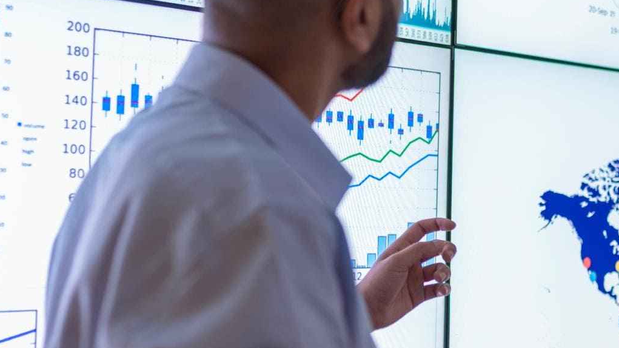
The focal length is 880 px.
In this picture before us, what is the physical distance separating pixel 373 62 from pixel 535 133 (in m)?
1.13

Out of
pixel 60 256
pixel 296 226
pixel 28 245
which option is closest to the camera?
pixel 296 226

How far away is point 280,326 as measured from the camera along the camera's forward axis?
1.85ft

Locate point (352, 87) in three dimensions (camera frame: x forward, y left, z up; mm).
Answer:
(782, -39, 77)

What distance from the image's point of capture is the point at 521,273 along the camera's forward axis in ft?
5.92

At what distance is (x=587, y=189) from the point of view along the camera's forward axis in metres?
1.90

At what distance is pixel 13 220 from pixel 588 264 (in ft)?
3.89

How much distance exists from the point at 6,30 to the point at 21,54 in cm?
4

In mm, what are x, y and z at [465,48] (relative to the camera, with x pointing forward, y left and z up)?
(1726, -312, 251)

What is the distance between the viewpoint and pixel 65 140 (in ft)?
4.54

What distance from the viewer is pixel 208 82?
692 mm

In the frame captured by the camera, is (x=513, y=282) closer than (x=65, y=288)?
No

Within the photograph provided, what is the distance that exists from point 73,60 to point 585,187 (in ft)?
3.63

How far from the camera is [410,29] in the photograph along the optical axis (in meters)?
1.66

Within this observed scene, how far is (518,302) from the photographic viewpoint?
1801mm

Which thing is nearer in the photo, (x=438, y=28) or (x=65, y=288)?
(x=65, y=288)

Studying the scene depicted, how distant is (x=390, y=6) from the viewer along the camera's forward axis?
76cm

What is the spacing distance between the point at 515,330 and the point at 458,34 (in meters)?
0.63

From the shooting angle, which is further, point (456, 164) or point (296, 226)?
point (456, 164)

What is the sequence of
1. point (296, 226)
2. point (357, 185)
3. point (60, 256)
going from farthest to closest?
point (357, 185) > point (60, 256) > point (296, 226)

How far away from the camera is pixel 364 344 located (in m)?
0.64

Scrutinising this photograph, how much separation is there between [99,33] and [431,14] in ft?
2.06

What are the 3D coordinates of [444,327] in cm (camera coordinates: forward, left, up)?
(170, -26, -30)
